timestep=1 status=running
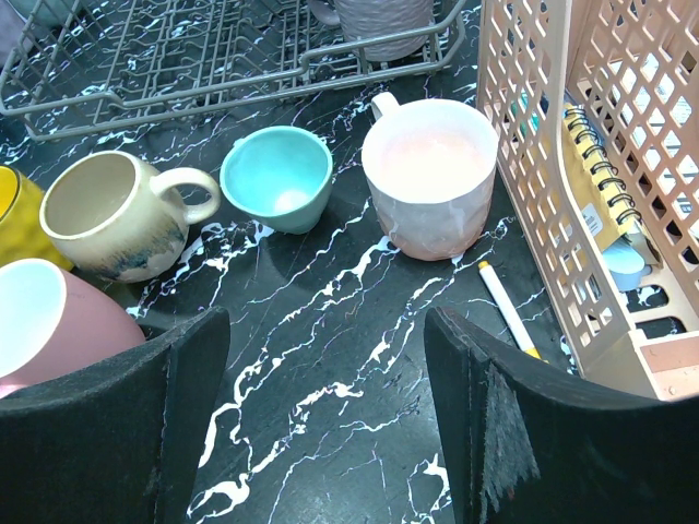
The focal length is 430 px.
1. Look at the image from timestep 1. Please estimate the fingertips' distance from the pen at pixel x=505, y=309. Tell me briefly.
The fingertips are 19.3 cm from the pen at pixel x=505, y=309.
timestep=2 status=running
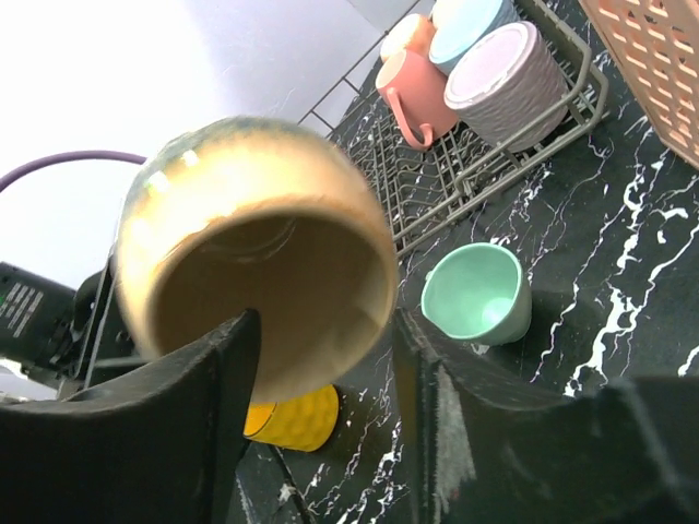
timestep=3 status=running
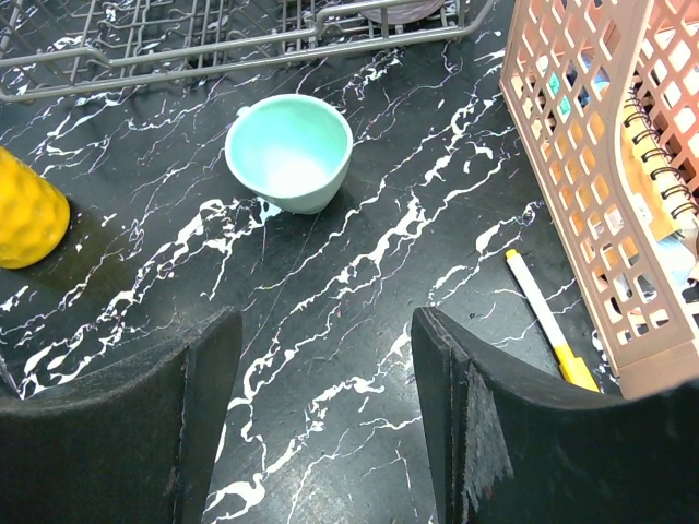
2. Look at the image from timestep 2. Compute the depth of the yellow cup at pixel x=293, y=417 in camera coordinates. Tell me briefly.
Roughly 44.4 cm.
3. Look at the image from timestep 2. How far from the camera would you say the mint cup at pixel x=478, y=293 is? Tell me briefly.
Around 38.8 cm.
